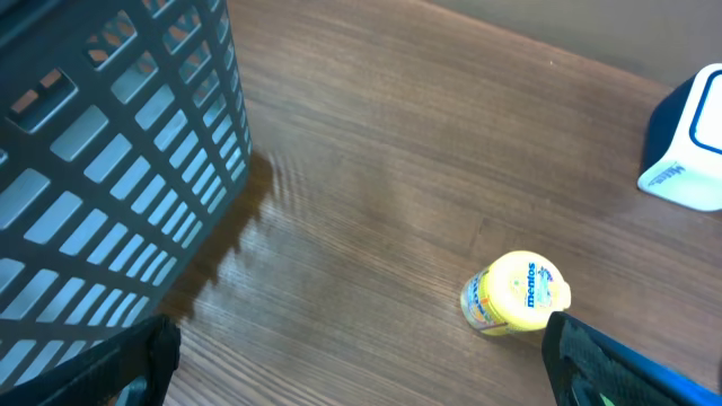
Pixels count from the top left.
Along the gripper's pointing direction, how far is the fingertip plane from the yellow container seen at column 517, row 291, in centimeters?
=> 13.6 cm
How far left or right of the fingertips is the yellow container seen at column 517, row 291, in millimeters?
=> 112 mm to the right
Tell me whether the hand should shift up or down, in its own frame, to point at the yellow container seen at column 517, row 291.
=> down
